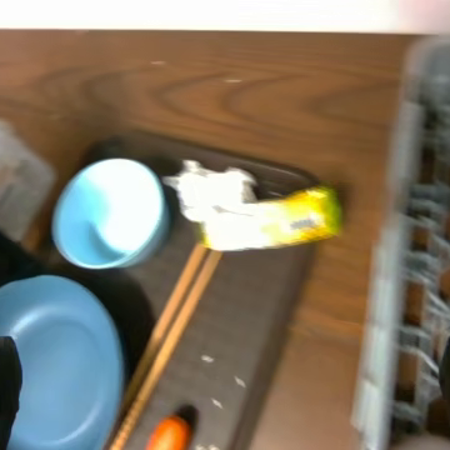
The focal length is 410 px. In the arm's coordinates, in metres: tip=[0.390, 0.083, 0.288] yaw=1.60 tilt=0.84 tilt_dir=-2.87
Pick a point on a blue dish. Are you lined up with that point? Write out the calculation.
Blue dish: pixel (43, 310)
Spot straight below the gripper: (319, 381)
Gap right in the image ≈ -0.290 m
Gap up in the image ≈ 0.068 m
Image right, in the arm's axes = (cos(yaw), sin(yaw)) = (cos(1.60), sin(1.60)) = (-0.029, 1.000)
Image up, in the arm's axes = (-sin(yaw), cos(yaw)) = (-1.000, -0.029)
Move = gap right × image right + gap up × image up = -0.290 × (-0.029, 1.000) + 0.068 × (-1.000, -0.029) = (-0.060, -0.292) m
Goal = tip + move = (0.390, 0.083) + (-0.060, -0.292) = (0.330, -0.209) m
Distance to move = √((-0.060)² + (-0.292)²) = 0.298 m
Lined up (within 0.02 m)? 0.298 ≥ 0.02, so no
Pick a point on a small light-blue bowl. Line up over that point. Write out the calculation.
Small light-blue bowl: pixel (111, 216)
Spot straight below the gripper: (319, 381)
Gap right in the image ≈ -0.224 m
Gap up in the image ≈ 0.175 m
Image right, in the arm's axes = (cos(yaw), sin(yaw)) = (cos(1.60), sin(1.60)) = (-0.029, 1.000)
Image up, in the arm's axes = (-sin(yaw), cos(yaw)) = (-1.000, -0.029)
Move = gap right × image right + gap up × image up = -0.224 × (-0.029, 1.000) + 0.175 × (-1.000, -0.029) = (-0.169, -0.229) m
Goal = tip + move = (0.390, 0.083) + (-0.169, -0.229) = (0.221, -0.146) m
Distance to move = √((-0.169)² + (-0.229)²) = 0.285 m
Already lined up (within 0.02 m)? 0.285 ≥ 0.02, so no
